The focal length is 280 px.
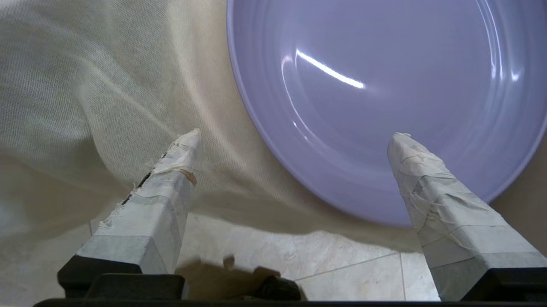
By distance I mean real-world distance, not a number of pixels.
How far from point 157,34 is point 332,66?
9.3 cm

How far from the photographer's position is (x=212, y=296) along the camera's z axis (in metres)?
0.62

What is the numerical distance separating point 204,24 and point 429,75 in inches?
5.41

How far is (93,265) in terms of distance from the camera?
0.07 m

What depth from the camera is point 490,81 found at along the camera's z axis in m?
0.18

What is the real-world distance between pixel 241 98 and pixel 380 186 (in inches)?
3.70

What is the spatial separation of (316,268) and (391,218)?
1.901 feet

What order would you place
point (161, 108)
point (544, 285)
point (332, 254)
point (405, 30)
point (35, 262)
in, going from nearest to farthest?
point (544, 285) < point (161, 108) < point (405, 30) < point (35, 262) < point (332, 254)

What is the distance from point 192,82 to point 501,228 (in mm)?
133

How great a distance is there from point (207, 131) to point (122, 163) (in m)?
0.05

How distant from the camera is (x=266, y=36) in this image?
0.14 metres

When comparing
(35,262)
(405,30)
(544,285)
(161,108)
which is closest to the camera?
(544,285)

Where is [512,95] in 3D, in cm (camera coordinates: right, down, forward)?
(15.4, -4.0, 17.5)

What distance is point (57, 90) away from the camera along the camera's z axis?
13.0 centimetres

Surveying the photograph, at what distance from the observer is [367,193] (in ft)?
0.51

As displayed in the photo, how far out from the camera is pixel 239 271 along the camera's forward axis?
0.64 metres

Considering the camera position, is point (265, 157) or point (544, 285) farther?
point (265, 157)

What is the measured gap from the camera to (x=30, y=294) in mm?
509

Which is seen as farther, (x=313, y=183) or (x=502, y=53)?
(x=502, y=53)

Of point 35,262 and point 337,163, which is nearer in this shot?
point 337,163

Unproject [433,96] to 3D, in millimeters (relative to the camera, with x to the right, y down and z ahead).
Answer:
(101, -39, 173)

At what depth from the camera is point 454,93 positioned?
0.578 ft

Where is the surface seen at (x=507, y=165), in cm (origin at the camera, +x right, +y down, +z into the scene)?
(14.4, 0.5, 16.8)
